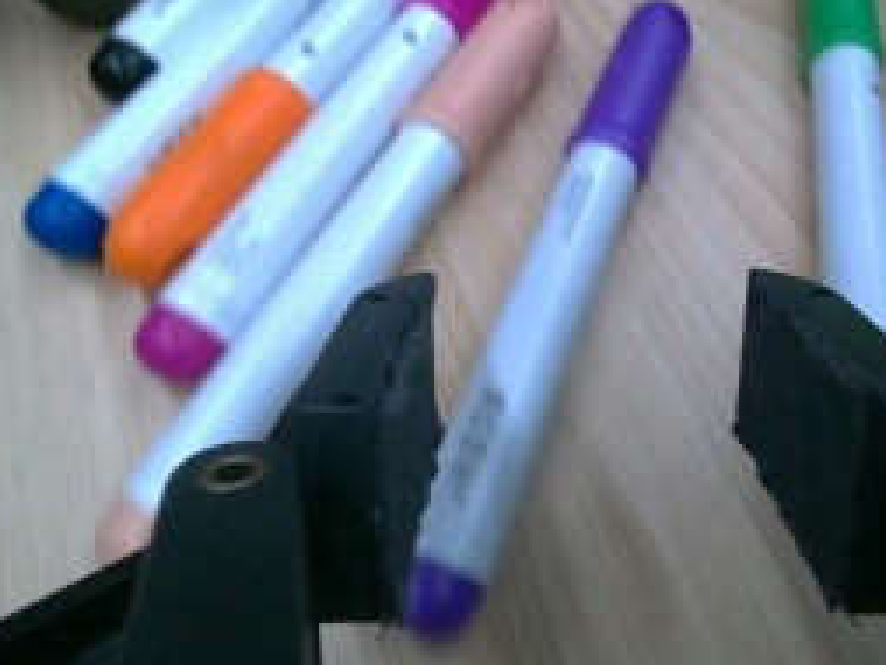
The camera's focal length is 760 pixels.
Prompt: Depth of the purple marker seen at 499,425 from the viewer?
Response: About 12.0 cm.

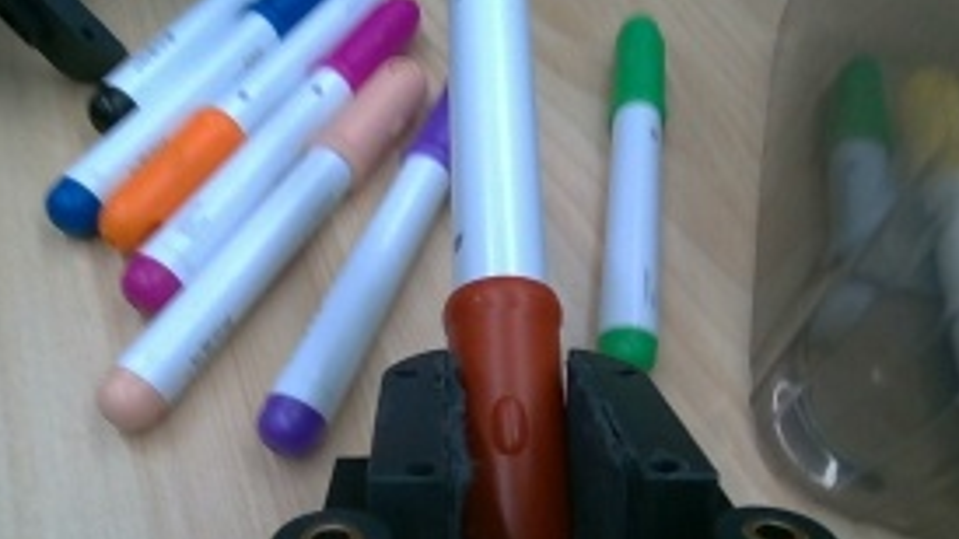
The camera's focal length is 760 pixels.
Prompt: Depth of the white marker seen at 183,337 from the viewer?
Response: About 17.5 cm.

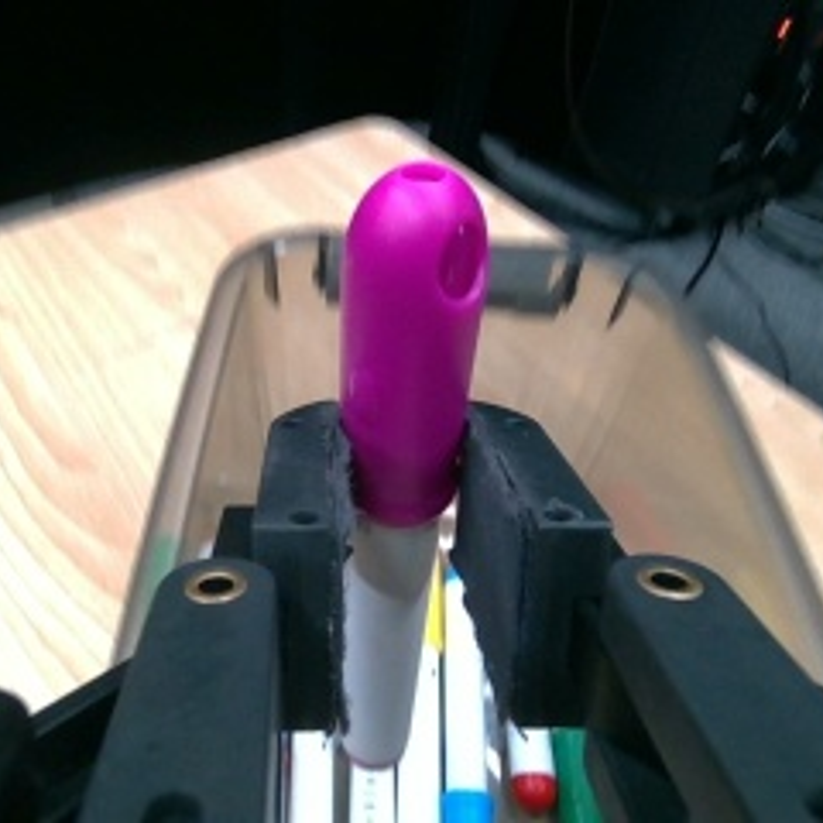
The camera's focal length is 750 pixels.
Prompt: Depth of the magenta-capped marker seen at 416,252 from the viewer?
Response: About 8.1 cm.

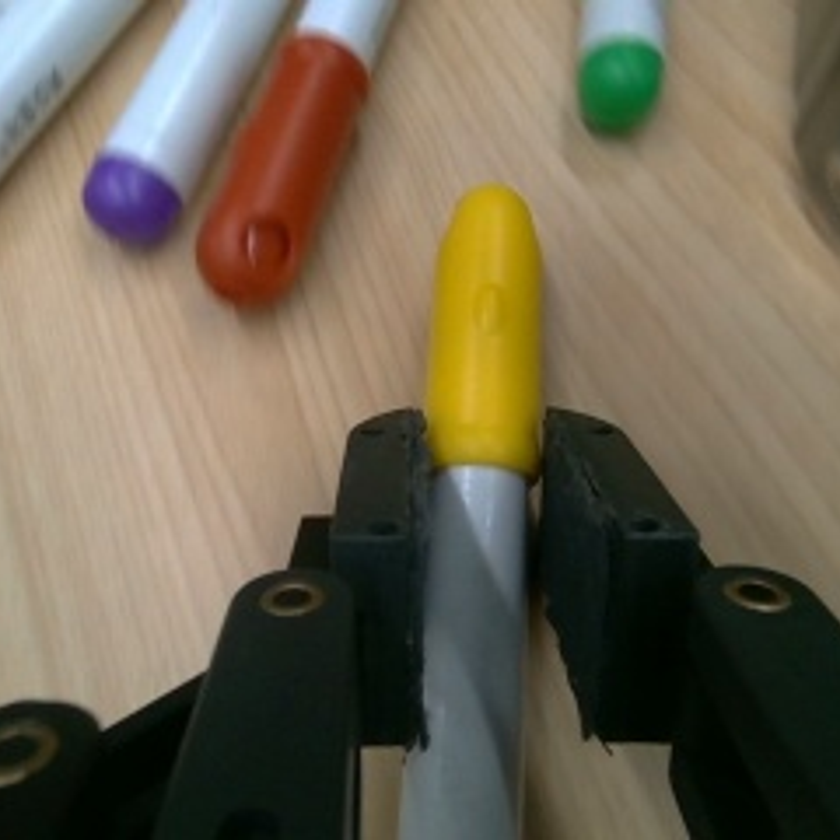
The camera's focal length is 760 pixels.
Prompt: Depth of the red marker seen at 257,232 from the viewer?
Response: About 11.5 cm.

